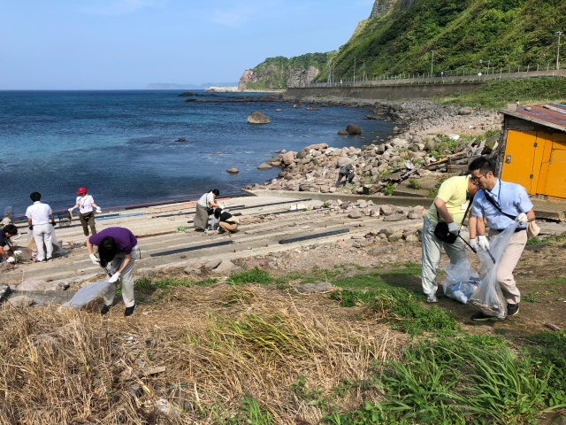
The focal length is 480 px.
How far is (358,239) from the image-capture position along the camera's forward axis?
34.4 ft

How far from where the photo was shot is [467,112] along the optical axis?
4403 centimetres

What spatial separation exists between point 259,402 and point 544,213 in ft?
29.5

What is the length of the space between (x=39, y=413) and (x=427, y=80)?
7736 cm

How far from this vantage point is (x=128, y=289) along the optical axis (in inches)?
252

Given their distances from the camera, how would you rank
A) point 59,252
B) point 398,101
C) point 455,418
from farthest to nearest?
point 398,101 → point 59,252 → point 455,418

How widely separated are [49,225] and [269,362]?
738 centimetres

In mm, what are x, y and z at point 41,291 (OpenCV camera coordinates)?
(-3747, 1226, 7422)

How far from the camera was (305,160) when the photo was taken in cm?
2720

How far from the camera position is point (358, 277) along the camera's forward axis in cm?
785

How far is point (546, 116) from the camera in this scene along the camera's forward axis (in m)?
11.7

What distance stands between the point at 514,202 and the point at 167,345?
4034 millimetres

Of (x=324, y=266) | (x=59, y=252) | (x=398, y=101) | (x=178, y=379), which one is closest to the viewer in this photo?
(x=178, y=379)

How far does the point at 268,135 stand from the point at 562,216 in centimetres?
3870

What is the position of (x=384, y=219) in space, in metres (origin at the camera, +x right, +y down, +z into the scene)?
(2.55, 0.17, 12.08)

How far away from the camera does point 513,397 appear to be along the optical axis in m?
3.80

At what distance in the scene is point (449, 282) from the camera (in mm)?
6234

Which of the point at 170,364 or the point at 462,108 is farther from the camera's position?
the point at 462,108

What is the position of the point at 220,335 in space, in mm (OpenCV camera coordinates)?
(-663, 1303, 5098)

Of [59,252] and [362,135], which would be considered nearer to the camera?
[59,252]

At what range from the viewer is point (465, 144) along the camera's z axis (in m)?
17.9

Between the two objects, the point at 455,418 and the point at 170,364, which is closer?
the point at 455,418

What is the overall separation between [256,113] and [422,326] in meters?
57.2
